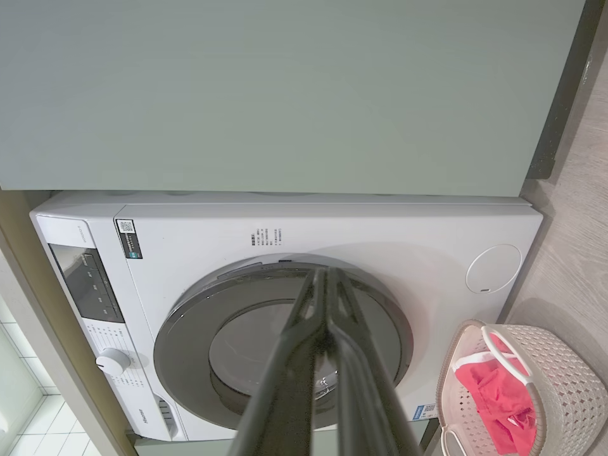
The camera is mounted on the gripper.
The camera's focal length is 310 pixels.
Point to a cream basket, then give the depth in centimetres.
=> x=572, y=380, 40.5 cm
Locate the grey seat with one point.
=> I'd need a view that shows the grey seat, and this one doesn't.
Find the red clothes. Give the pixel, then the depth in centimetres.
=> x=500, y=396, 51.0 cm
